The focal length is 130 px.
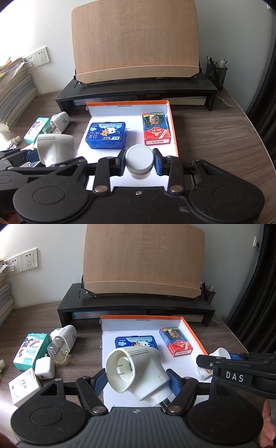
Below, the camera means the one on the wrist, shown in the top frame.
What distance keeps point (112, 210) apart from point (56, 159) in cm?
12.5

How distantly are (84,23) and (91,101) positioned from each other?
10.48 inches

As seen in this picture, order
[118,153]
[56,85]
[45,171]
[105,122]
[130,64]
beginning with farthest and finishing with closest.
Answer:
1. [56,85]
2. [130,64]
3. [105,122]
4. [118,153]
5. [45,171]

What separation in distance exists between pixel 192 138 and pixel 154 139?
99mm

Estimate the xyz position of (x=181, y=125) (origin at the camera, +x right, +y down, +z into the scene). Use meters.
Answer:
(0.113, 0.014, 0.324)

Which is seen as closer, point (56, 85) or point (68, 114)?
point (68, 114)

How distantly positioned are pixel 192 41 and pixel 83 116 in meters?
0.408

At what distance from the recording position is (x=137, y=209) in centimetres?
4.4

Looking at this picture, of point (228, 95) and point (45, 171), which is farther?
point (228, 95)

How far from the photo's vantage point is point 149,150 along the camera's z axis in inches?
4.71

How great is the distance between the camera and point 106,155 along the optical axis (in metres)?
0.274

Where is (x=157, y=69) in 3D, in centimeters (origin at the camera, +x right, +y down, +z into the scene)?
(5.3, -14.5, 34.2)

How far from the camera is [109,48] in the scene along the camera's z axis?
328 millimetres

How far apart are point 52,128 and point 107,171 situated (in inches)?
12.84

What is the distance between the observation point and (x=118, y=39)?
31.5 cm

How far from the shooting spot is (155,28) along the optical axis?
294 mm

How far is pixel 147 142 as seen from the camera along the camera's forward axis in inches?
11.05

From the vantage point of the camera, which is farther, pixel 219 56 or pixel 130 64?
pixel 219 56

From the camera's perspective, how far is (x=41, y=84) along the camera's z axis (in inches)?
21.14

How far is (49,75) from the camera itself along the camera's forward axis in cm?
50.7

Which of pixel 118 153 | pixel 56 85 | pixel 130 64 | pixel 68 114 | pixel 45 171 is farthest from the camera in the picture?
pixel 56 85

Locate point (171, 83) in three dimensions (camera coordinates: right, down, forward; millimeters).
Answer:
(90, -101, 340)

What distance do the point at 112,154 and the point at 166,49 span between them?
1.034 feet
